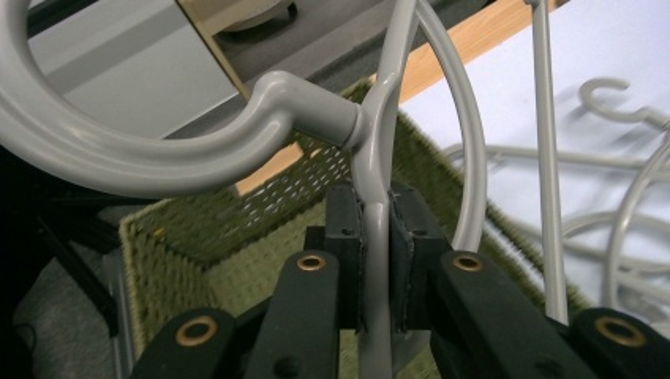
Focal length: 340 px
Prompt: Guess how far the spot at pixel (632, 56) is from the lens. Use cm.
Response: 38.6 centimeters.

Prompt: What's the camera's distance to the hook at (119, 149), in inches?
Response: 2.4 inches.

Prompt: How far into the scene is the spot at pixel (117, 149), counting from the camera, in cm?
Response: 6.2 centimeters.

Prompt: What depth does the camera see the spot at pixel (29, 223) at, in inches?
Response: 40.4 inches.

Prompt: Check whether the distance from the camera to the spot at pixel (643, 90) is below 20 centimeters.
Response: No.

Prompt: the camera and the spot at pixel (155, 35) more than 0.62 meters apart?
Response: Yes.

